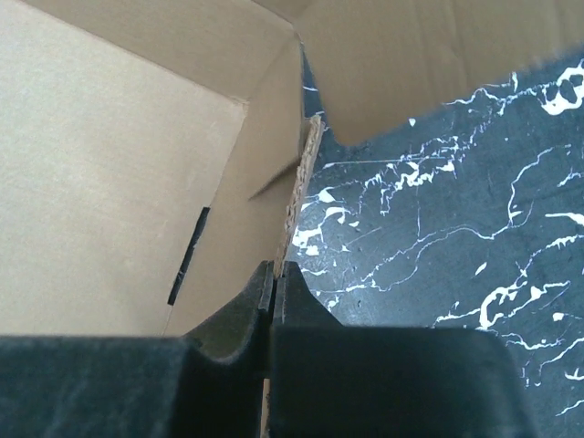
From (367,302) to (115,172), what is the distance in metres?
0.170

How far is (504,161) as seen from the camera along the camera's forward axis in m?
0.253

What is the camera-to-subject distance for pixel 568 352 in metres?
0.246

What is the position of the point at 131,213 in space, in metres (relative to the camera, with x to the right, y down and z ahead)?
(-0.095, -0.004, 0.237)

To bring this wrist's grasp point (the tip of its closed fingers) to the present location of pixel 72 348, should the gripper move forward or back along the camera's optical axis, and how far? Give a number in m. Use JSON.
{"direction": "back", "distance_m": 0.117}

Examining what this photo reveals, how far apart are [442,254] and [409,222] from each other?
2.9 cm

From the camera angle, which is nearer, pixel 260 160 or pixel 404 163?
pixel 260 160

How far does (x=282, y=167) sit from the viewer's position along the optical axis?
0.561ft

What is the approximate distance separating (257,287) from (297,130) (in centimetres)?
7.7

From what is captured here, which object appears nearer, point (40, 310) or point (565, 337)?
point (40, 310)

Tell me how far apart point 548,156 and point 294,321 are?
0.809 feet

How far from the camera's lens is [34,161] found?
232 millimetres

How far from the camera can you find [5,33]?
0.230 metres

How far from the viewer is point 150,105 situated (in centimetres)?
23.9

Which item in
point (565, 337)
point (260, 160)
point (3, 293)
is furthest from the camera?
point (565, 337)

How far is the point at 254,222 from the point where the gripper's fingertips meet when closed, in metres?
0.050

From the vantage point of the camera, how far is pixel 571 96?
25.9cm

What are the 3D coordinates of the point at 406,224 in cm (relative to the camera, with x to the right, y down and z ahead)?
(7.2, 0.4, 24.6)

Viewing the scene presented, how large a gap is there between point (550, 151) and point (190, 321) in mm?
251

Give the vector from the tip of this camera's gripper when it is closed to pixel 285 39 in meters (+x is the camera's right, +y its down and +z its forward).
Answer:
(0.002, -0.103, 0.036)

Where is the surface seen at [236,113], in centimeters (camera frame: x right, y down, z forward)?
(-3.3, -6.4, 24.1)

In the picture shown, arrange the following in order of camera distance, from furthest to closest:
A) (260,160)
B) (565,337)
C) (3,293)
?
(565,337)
(3,293)
(260,160)

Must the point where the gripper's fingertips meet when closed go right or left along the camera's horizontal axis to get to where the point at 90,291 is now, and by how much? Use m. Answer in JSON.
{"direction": "left", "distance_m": 0.111}

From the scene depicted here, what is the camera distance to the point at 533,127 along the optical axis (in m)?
0.256

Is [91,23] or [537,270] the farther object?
[537,270]

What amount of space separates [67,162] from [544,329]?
31.1cm

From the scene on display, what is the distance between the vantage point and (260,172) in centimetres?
19.4
